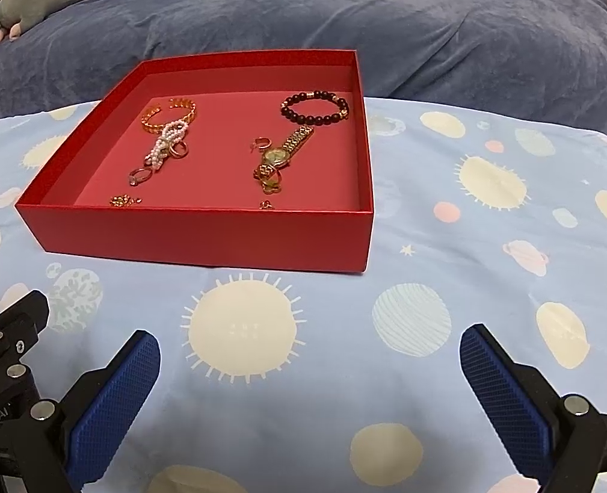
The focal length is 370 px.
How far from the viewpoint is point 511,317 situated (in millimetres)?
197

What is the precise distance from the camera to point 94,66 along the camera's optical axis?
0.734 m

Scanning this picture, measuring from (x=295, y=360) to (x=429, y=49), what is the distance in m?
0.721

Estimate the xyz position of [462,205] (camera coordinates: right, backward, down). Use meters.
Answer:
(0.120, -0.260, -0.030)

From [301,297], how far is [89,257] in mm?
153

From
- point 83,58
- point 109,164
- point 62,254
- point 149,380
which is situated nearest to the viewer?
point 149,380

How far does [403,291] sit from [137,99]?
335 millimetres

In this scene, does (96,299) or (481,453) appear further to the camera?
(96,299)

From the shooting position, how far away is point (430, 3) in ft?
2.232

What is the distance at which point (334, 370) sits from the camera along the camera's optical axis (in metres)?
0.185

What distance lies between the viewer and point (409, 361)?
0.611 ft

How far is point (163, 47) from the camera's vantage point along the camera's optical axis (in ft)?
2.325

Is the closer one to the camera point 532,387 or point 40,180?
point 532,387

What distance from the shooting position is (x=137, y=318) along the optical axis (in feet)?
0.669

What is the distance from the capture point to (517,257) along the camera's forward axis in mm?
227

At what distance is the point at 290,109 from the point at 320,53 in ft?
0.234

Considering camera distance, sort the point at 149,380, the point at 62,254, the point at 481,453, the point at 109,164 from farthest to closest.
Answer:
the point at 109,164
the point at 62,254
the point at 481,453
the point at 149,380

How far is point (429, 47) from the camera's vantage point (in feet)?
2.181

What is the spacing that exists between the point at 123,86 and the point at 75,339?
0.849 feet

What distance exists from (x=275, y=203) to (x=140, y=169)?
0.426 ft

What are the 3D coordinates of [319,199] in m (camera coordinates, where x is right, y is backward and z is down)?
(0.011, -0.263, -0.033)

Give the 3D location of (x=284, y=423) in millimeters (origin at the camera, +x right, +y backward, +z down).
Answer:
(-9, -166, 86)

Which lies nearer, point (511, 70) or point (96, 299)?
point (96, 299)
